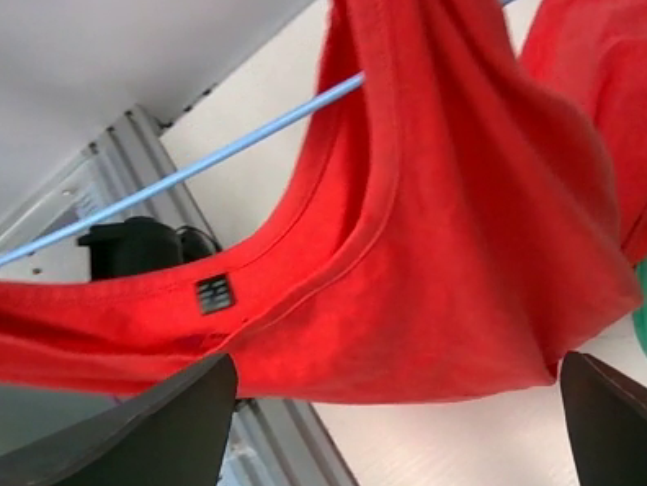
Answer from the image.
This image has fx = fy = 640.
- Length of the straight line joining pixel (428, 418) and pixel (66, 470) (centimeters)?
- ~44.4 centimeters
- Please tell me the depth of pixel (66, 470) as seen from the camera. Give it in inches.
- Pixel (66, 470) sits about 3.4 inches away.
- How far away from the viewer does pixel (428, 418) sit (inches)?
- I'd say 19.6 inches.
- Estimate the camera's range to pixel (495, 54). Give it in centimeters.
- 18.7 centimeters from the camera.
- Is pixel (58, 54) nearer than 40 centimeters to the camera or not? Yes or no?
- no
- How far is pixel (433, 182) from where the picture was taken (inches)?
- About 8.0 inches from the camera.
